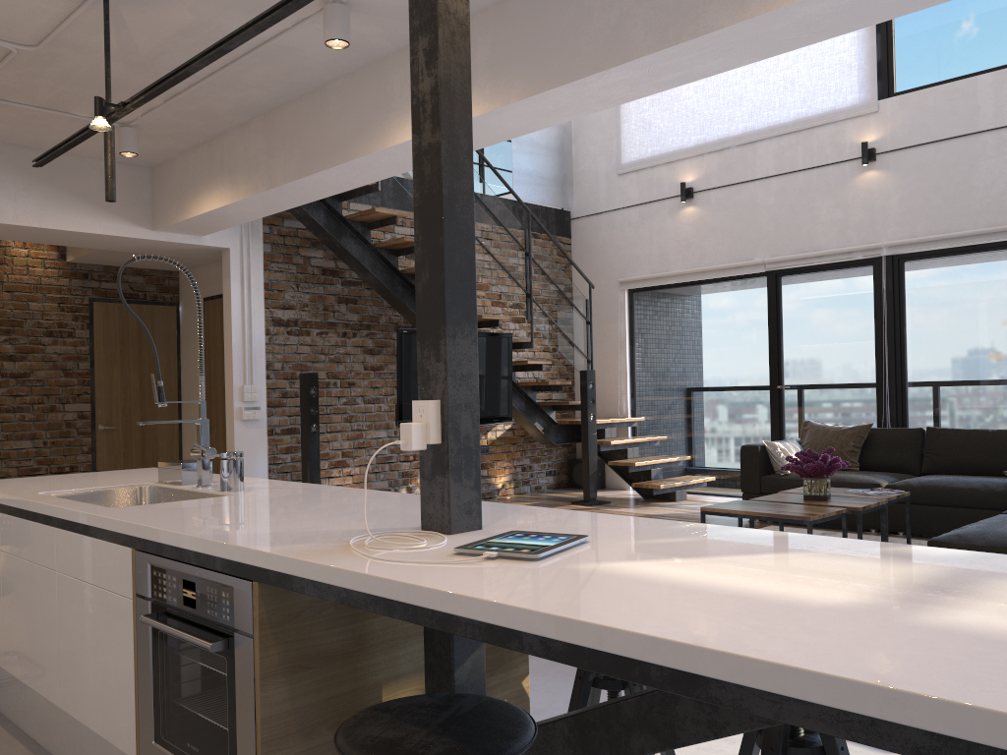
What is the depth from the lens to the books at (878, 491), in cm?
529.5
